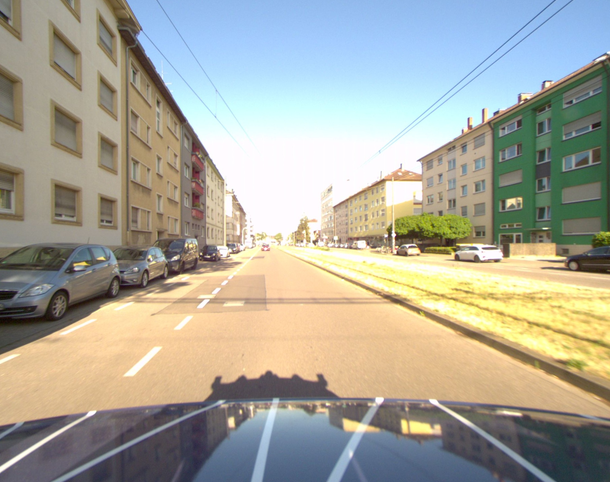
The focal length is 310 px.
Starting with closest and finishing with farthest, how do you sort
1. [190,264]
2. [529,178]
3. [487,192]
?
[190,264]
[529,178]
[487,192]

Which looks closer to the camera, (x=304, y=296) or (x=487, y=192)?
(x=304, y=296)

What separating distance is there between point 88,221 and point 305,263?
13.5 m

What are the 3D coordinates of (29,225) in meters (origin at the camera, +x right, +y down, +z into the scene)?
(-9.99, -0.56, 10.09)

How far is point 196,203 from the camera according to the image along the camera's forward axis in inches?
1411

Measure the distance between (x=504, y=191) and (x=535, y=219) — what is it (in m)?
4.89

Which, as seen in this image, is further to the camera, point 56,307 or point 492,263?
point 492,263

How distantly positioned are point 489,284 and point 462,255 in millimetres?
19753

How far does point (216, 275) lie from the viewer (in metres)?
15.5

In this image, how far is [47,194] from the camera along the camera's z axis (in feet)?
36.1

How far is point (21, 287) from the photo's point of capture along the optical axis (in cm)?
550

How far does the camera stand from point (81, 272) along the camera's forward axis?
6654mm

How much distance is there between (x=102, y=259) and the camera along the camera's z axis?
795 centimetres

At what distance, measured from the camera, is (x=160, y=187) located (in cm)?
2382

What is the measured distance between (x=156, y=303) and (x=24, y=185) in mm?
6914

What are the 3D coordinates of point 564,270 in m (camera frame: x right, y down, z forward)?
(14.87, 1.71, 19.37)

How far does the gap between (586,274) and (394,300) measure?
48.3 ft

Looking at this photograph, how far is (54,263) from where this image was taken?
7.89 metres

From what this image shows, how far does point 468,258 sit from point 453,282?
61.8 ft

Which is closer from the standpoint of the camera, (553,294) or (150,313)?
(150,313)

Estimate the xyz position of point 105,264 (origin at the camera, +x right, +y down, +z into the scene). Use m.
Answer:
(-5.71, 0.66, 8.14)

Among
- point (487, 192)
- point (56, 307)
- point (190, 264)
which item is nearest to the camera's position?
point (56, 307)

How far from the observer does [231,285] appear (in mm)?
11719
